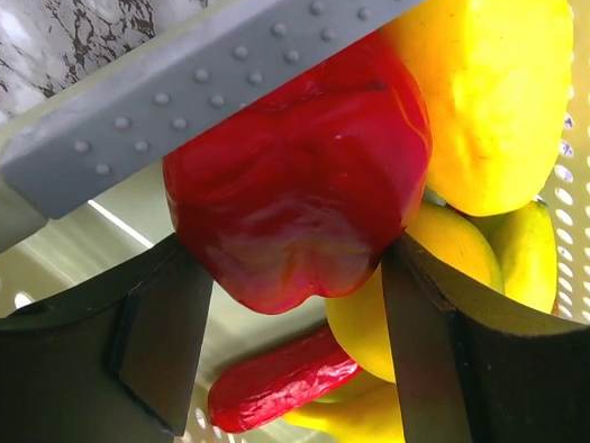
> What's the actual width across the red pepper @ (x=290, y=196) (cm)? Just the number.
7.5
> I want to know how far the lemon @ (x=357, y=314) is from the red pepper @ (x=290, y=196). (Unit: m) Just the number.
0.078
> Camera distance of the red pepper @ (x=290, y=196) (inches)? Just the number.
4.5
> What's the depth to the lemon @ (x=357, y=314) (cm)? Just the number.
17.1
